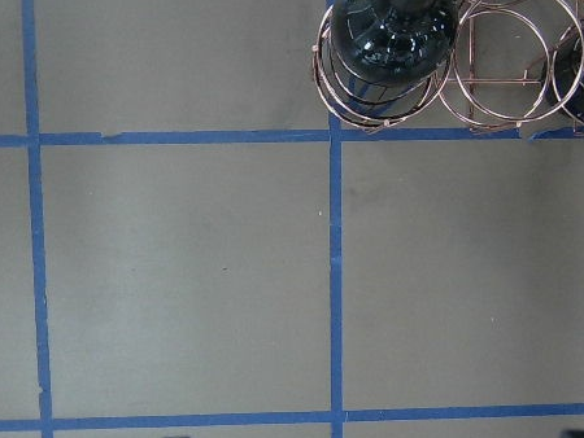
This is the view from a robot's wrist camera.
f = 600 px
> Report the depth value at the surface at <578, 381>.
About 50.4 centimetres
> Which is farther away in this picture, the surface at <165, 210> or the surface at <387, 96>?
The surface at <165, 210>
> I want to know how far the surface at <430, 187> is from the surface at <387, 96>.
About 14.4 centimetres
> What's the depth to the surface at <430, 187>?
About 49.4 centimetres
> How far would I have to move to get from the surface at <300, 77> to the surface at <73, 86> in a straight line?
About 18.3 centimetres
